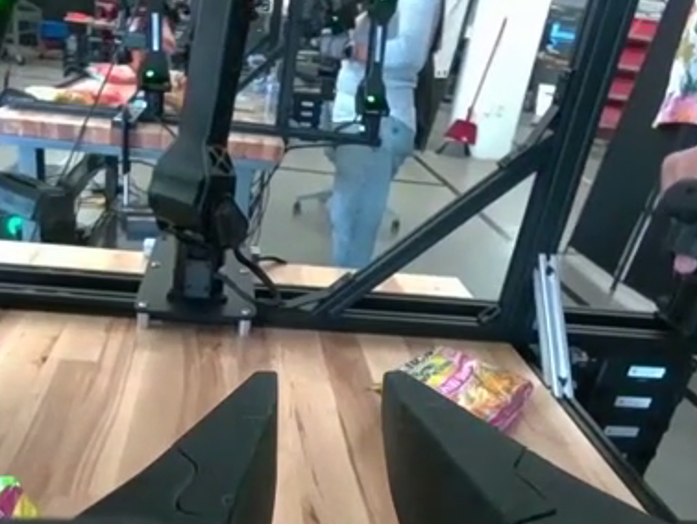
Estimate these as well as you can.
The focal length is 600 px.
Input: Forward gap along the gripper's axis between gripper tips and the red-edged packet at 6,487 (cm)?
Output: The red-edged packet at 6,487 is 11.8 centimetres ahead.
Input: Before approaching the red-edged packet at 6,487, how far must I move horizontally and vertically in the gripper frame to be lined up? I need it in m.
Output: Move 0.131 metres left and 0.110 metres down.
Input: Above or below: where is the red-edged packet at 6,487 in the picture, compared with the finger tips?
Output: In the picture, the red-edged packet at 6,487 is below the finger tips.
